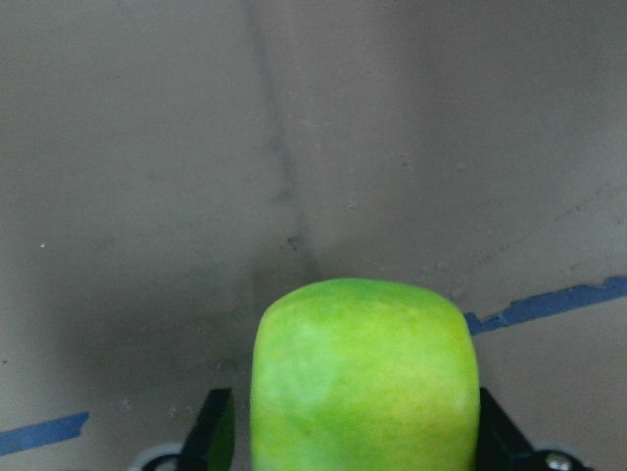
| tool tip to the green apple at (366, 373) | 41 mm |
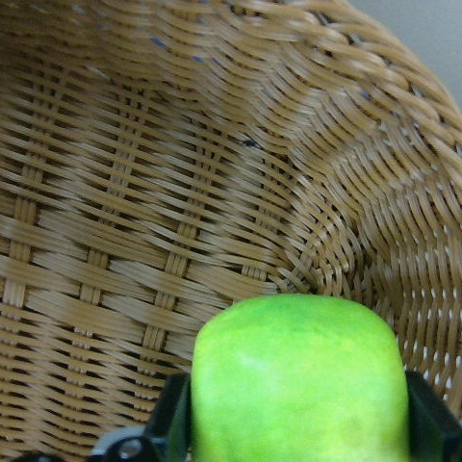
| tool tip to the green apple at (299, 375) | 30 mm |
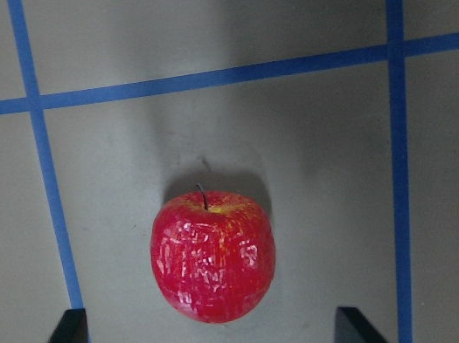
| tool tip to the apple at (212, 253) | 62 mm |
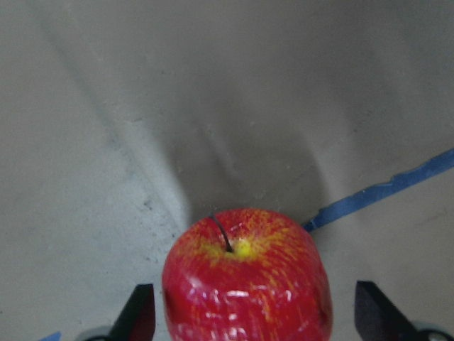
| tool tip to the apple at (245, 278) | 37 mm |
